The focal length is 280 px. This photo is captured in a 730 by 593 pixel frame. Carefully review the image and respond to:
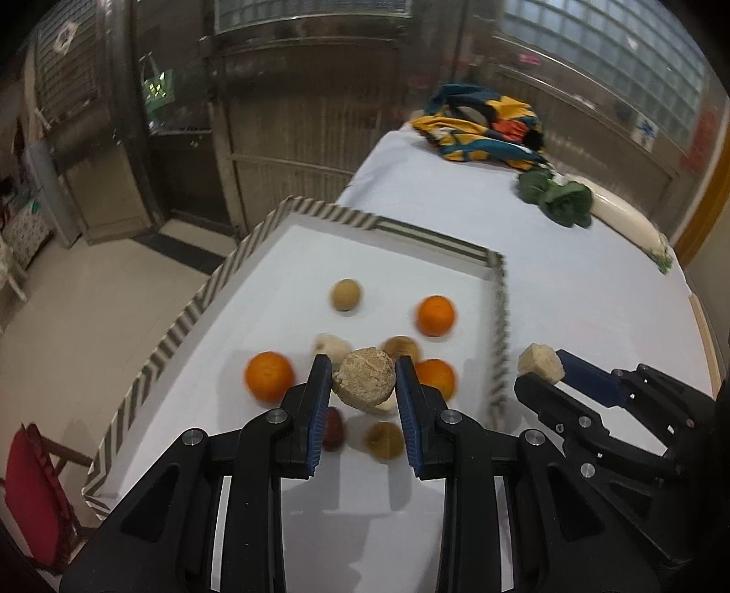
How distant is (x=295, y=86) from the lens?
0.642 m

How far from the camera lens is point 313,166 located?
85.4 cm

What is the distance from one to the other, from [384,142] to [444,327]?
443mm

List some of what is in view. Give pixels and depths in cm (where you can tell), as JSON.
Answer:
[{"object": "striped tray", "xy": [388, 224], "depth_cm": 26.3}, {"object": "red chair", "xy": [32, 493]}, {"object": "long white radish", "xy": [625, 219]}]

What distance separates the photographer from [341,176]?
85.0 centimetres

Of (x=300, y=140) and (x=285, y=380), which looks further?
(x=300, y=140)

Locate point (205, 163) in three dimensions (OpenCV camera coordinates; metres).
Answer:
(-0.765, -0.659, 1.110)

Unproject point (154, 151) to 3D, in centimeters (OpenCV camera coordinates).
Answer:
(-121.7, -86.1, 115.1)

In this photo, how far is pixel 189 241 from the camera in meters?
1.420

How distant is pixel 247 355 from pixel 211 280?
65 mm

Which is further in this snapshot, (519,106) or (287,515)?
(519,106)

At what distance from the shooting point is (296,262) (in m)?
0.262

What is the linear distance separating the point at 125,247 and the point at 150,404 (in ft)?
6.339

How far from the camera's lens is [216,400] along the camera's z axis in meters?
0.171

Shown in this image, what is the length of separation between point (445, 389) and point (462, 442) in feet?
0.337

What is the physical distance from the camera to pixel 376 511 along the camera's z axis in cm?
13.6

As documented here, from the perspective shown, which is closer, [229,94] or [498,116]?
[498,116]

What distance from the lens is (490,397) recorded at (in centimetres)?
17.2
